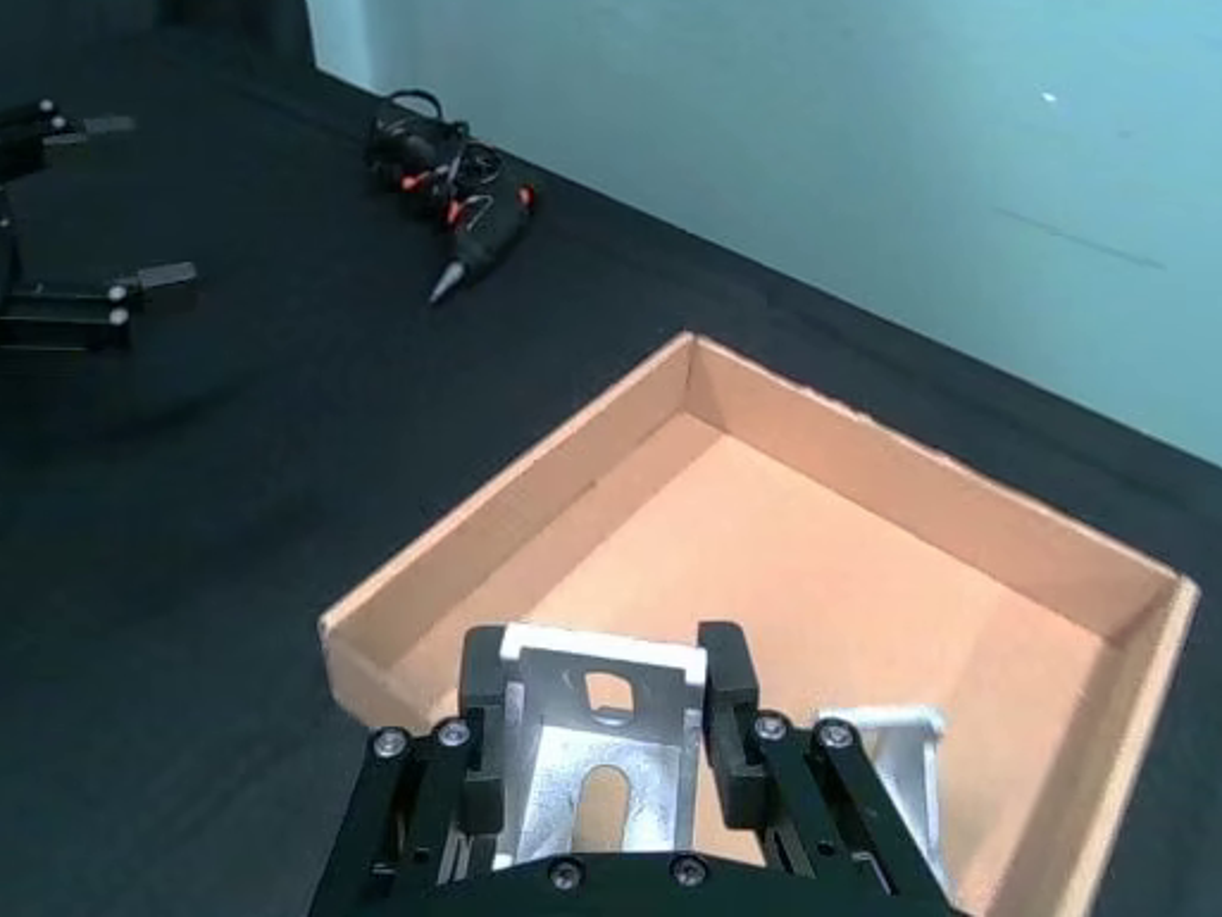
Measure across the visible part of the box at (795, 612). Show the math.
True size ~ 21.6 cm
Edge pixels: (456, 507), (1152, 724)
Apparent size = sqrt((1152 - 456)**2 + (724 - 507)**2) = 729 px
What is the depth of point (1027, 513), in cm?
33.4
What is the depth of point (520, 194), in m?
0.541
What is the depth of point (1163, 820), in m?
0.283
